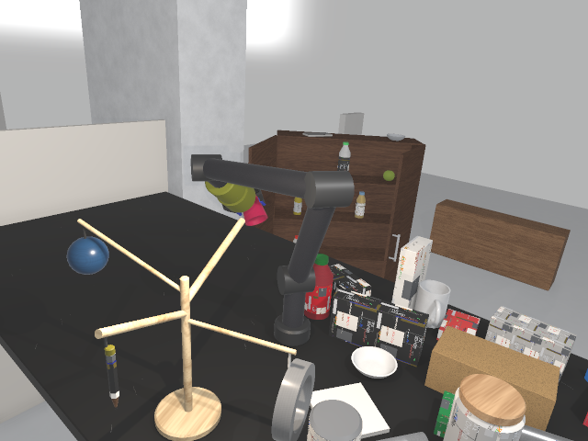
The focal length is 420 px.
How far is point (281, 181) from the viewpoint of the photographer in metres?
0.690

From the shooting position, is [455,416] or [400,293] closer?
[455,416]

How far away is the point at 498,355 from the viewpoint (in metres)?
0.729

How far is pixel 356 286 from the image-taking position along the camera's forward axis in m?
0.929

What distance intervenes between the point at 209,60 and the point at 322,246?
1.258 m

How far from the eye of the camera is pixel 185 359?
61.4cm

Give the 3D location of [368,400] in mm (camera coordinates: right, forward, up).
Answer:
(125, 705, -301)

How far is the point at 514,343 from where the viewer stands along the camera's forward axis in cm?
82.6

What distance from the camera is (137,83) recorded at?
171.5 centimetres

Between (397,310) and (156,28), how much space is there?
4.434 feet

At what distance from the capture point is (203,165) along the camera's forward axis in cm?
86.2

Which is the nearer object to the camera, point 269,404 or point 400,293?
point 269,404

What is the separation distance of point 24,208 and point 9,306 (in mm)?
537

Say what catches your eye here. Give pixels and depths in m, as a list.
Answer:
- bowl (374, 362): 0.801 m
- pencil (112, 374): 0.457 m
- box (497, 362): 0.710 m
- ball (87, 255): 0.603 m

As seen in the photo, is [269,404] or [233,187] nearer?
[269,404]

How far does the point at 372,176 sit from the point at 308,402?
1.846 metres

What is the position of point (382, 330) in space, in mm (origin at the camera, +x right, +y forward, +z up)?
(171, 813, -212)

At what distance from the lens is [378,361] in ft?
2.638
